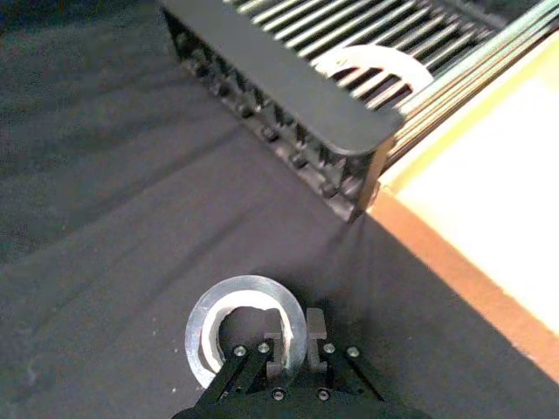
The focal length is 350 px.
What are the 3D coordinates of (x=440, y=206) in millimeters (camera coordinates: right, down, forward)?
(108, -6, 232)

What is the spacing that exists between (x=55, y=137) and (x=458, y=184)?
314mm

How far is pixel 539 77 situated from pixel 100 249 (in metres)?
0.36

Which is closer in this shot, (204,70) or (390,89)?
(390,89)

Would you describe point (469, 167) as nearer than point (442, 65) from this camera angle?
Yes

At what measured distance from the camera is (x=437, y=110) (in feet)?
0.65

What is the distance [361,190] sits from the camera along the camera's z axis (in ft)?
0.65

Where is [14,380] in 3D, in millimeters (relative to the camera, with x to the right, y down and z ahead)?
(-153, 95, 195)

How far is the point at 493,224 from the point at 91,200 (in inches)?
10.98

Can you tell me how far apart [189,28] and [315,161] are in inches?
4.38

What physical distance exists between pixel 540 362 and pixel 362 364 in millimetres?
112

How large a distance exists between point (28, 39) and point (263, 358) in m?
0.39

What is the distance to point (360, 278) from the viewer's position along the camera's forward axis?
0.21 meters

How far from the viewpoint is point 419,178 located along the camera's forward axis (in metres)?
0.24

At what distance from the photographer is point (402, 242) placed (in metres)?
0.22

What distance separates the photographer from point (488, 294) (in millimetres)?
184

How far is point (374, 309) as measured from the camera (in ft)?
0.67

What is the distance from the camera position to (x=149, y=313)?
209 millimetres

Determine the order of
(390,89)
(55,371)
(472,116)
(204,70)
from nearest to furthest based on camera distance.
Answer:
1. (55,371)
2. (472,116)
3. (390,89)
4. (204,70)

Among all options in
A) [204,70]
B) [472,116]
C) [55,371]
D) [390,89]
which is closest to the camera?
[55,371]

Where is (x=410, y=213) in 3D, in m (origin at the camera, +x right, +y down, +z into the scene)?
(0.074, -0.001, 0.197)

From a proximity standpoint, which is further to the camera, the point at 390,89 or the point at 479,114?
the point at 390,89

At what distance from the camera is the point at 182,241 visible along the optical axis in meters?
0.23
